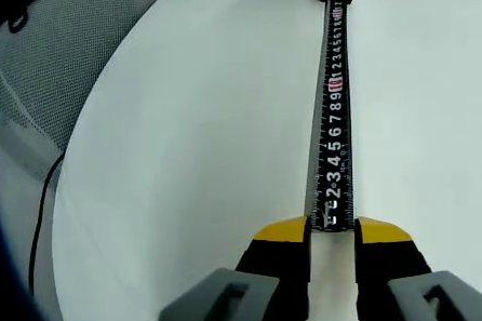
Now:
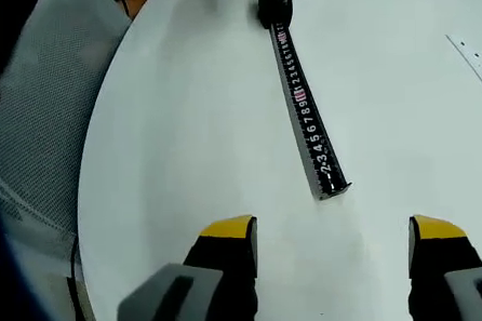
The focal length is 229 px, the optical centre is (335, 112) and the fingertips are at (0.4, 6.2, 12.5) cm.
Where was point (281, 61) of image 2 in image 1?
[327, 39]
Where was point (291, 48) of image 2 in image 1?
[343, 26]
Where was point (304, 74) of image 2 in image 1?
[348, 59]
